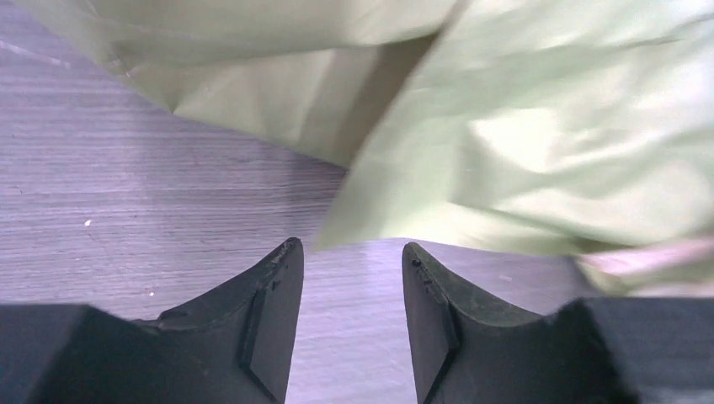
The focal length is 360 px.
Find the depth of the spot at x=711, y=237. About 168 millimetres
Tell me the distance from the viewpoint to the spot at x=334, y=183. About 196 millimetres
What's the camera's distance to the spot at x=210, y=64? About 126 millimetres
